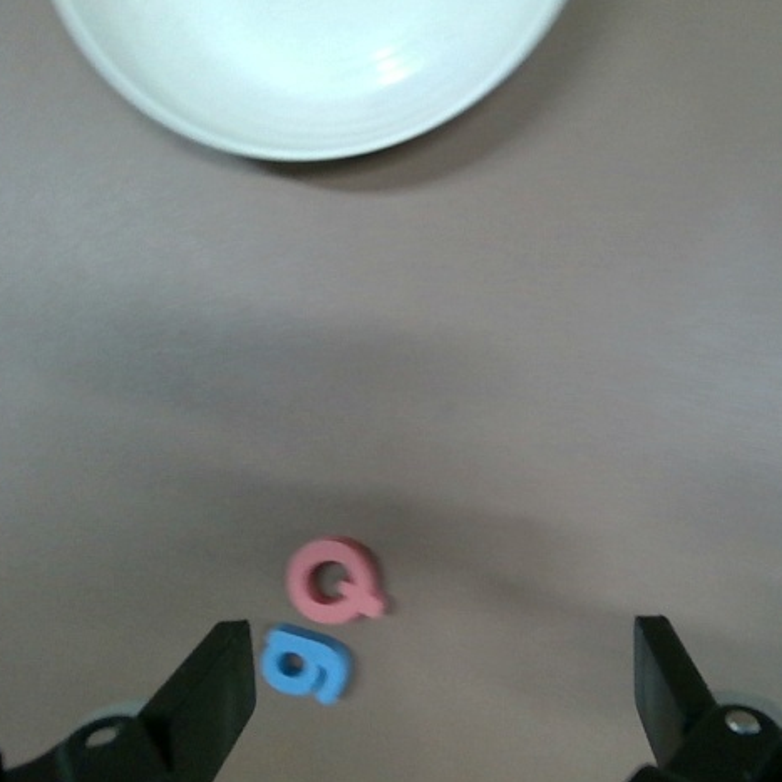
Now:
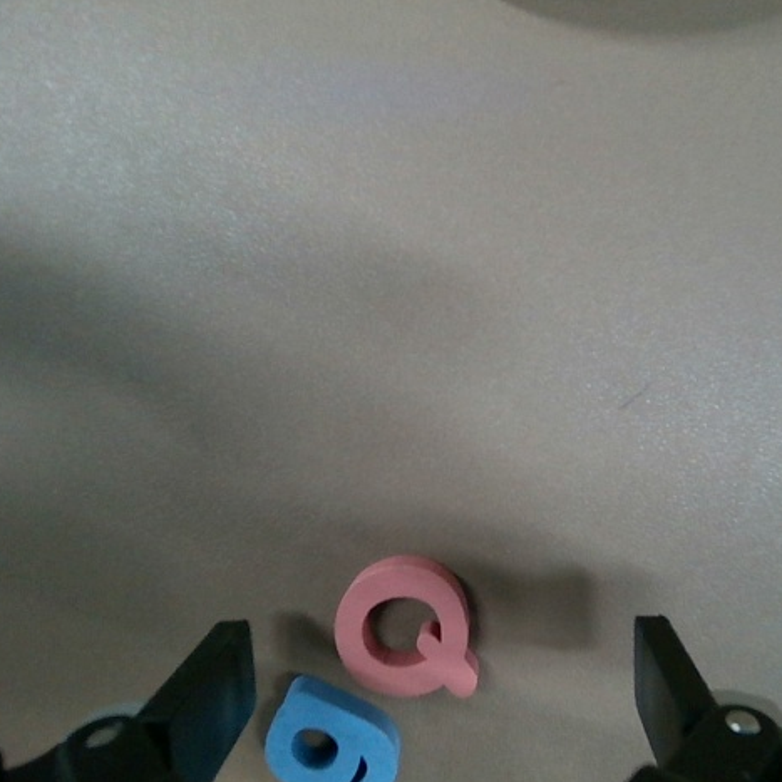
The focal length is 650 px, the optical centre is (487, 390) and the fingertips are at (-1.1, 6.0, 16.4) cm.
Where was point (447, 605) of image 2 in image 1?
[356, 564]
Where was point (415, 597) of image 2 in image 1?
[336, 561]
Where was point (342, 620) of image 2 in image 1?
[289, 579]
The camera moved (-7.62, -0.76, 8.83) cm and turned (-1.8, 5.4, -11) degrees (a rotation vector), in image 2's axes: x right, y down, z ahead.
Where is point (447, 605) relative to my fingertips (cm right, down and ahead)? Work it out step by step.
Same point in image 1: (356, 564)
Lens distortion: small
With the camera's turn undone = (356, 564) rotated by (1.8, -5.4, 11) degrees = (263, 512)
Parallax in x = 263 − 447 = -184 px
Pixels from centre = 263 − 487 = -224 px
Depth = (focal length × move right − pixels from centre × move ahead) / parallax = (650 × (-7.62) − (-224) × 8.83) / (-184) = (-4953 − (-1977.92)) / (-184) = -2975.08 / (-184) = 16.2 cm
Right of the camera = (x − centre x) × depth / focal length = (447 − 487) × 16.2 / 650 = -1.0 cm
Down from the camera = (y − centre y) × depth / focal length = (605 − 390) × 16.2 / 650 = 5.4 cm
From the fingertips = (right, down, depth) − fingertips = (-1.0, 5.4, 16.2) − (-1.1, 6.0, 16.4) = (0.1, -0.6, -0.2) cm
Is that point where the fingertips would close? yes
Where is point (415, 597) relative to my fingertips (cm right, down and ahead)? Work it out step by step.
Same point in image 1: (336, 561)
Lens distortion: small
With the camera's turn undone = (336, 561) rotated by (1.8, -5.4, 11) degrees = (243, 506)
Parallax in x = 243 − 415 = -172 px
Pixels from centre = 243 − 487 = -244 px
Depth = (focal length × move right − pixels from centre × move ahead) / parallax = (650 × (-7.62) − (-244) × 8.83) / (-172) = (-4953 − (-2154.52)) / (-172) = -2798.48 / (-172) = 16.3 cm
Right of the camera = (x − centre x) × depth / focal length = (415 − 487) × 16.3 / 650 = -1.8 cm
Down from the camera = (y − centre y) × depth / focal length = (597 − 390) × 16.3 / 650 = 5.2 cm
From the fingertips = (right, down, depth) − fingertips = (-1.8, 5.2, 16.3) − (-1.1, 6.0, 16.4) = (-0.7, -0.8, -0.1) cm
Is that point where the fingertips would close? yes
